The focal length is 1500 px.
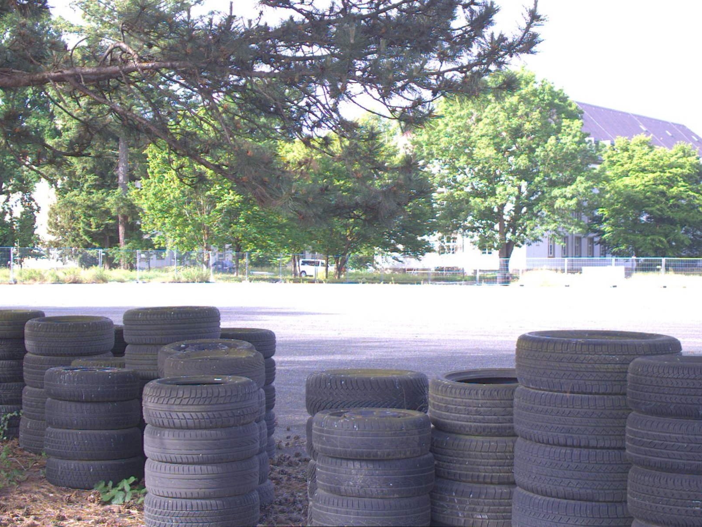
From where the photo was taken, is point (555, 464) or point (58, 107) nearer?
point (555, 464)

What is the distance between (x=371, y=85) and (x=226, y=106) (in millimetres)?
1018

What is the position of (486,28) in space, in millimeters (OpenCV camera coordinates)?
(1025, -1767, 11388)

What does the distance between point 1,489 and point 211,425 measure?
1.97 m

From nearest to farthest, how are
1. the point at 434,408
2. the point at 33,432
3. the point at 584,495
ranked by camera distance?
the point at 584,495 < the point at 434,408 < the point at 33,432

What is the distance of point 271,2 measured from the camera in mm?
11250

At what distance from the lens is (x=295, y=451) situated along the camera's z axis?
11.5 metres

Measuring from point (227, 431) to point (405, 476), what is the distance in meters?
1.32

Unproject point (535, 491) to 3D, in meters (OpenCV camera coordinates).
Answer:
(0.82, 1.01, 6.72)

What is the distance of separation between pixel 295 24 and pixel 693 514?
6.84 m

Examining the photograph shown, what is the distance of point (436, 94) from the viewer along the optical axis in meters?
9.74

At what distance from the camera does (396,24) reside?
37.0 feet

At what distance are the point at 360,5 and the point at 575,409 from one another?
16.3ft

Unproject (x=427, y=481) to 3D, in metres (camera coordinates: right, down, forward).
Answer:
(0.36, 1.01, 7.01)

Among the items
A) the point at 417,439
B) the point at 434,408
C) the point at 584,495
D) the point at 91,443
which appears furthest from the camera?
the point at 91,443

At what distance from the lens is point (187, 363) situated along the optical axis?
889cm

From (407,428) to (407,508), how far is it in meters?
0.38

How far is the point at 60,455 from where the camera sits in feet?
30.9

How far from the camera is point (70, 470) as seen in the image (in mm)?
9358

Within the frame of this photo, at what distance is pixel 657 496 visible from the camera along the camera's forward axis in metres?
6.00

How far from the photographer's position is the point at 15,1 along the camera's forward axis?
39.5 feet

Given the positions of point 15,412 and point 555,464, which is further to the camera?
point 15,412

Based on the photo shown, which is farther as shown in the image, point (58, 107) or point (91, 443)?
point (58, 107)
